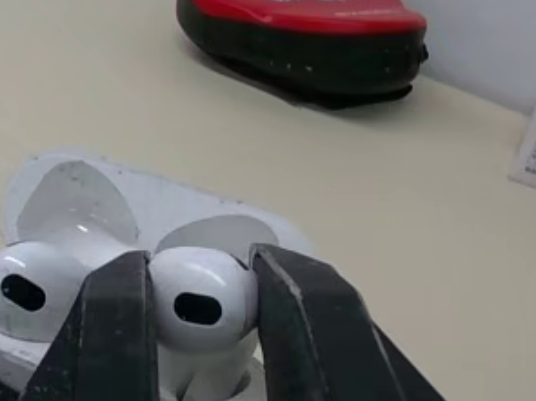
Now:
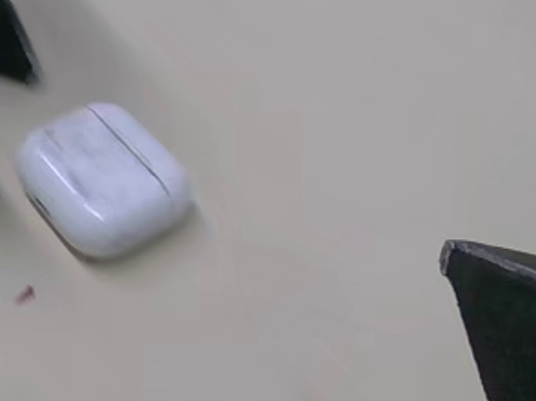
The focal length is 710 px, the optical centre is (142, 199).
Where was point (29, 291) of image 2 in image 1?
out of view
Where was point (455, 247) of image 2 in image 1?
on the gripper
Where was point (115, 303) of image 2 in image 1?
out of view
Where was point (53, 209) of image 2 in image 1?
out of view
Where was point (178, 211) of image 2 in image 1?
out of view
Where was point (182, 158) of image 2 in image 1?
out of view
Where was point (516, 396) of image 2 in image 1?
on the gripper
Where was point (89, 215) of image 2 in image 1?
out of view
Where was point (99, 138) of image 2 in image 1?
out of view
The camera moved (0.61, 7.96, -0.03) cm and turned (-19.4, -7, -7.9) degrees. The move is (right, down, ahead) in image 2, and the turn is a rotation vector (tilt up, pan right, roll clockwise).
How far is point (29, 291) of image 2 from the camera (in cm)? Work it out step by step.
Match in image 1: out of view, so can't triangulate
Depth by eye ≈ 20.2 cm
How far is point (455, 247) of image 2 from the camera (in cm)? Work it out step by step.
Match in image 1: it moves with the camera, so can't triangulate
Depth by eye ≈ 9.8 cm
